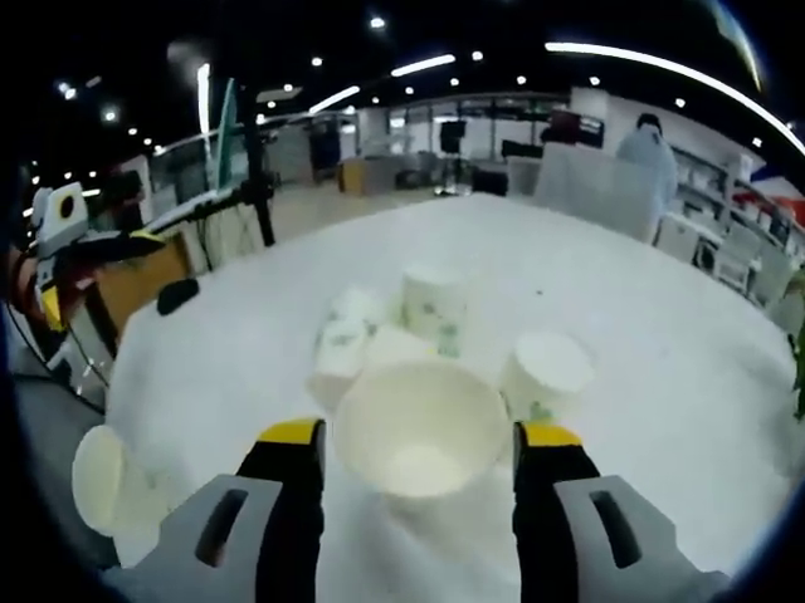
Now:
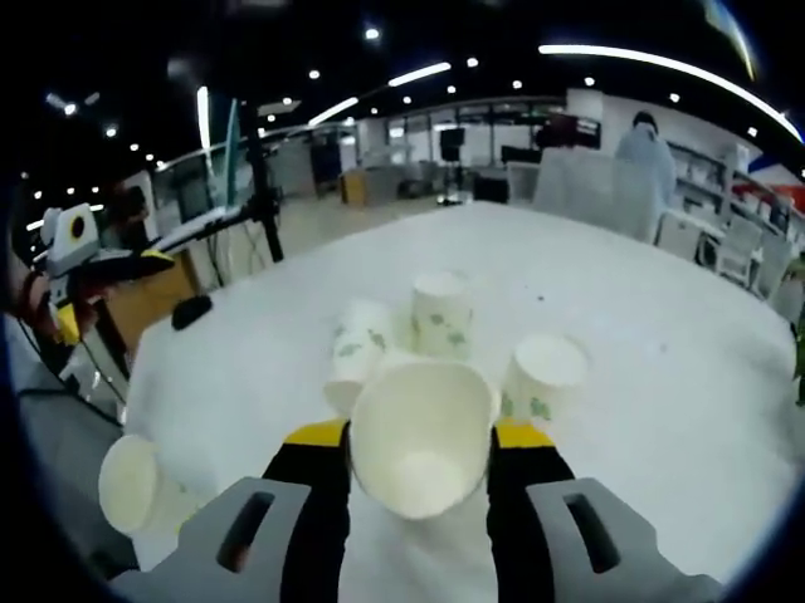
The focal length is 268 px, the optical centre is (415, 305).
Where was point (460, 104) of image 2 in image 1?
[463, 97]
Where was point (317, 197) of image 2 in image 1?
[314, 184]
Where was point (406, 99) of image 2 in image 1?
[409, 90]
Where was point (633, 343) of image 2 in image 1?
[631, 344]
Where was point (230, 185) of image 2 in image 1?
[223, 168]
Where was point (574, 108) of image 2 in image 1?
[577, 106]
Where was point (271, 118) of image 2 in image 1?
[271, 105]
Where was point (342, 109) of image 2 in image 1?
[343, 98]
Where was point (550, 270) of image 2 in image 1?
[548, 265]
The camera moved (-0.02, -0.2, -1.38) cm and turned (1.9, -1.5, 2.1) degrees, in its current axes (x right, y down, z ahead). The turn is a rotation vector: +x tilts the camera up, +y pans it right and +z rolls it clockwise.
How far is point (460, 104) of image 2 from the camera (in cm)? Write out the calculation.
Same point in image 1: (463, 97)
Lens distortion: too large to triangulate
Depth ≈ 432.0 cm
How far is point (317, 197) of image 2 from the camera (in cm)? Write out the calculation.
Same point in image 1: (314, 184)
Lens distortion: too large to triangulate
Depth ≈ 535.1 cm
